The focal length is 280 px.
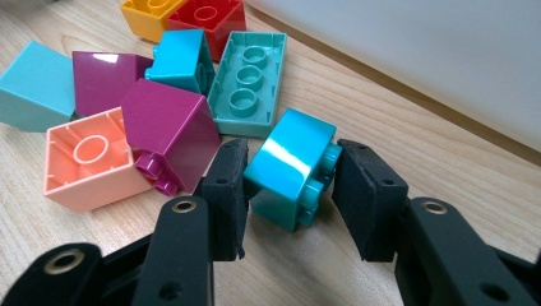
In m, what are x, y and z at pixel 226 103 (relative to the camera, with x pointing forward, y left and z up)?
(0.135, 0.021, 0.024)

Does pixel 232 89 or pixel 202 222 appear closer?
pixel 202 222

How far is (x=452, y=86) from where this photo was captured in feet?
0.374

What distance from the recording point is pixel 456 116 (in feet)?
0.433

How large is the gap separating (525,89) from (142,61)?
0.496 ft

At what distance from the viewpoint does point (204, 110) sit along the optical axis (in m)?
0.108

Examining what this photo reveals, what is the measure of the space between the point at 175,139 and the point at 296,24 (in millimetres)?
102

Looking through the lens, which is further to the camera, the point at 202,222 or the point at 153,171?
the point at 153,171

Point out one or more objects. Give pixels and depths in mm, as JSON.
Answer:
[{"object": "peach block", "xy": [92, 158], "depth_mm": 110}, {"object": "mint-green open-bottomed brick", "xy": [250, 82], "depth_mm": 135}]

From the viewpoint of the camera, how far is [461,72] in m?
0.108

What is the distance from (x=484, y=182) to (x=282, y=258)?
0.089m

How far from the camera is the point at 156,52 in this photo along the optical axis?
0.407 feet

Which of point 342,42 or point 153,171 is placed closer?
point 153,171

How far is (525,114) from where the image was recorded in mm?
102

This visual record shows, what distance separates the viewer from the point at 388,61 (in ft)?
0.421

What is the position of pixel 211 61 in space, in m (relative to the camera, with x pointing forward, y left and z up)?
(0.142, 0.030, 0.047)

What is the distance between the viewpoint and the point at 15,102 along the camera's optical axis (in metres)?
0.122

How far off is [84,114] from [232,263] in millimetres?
97
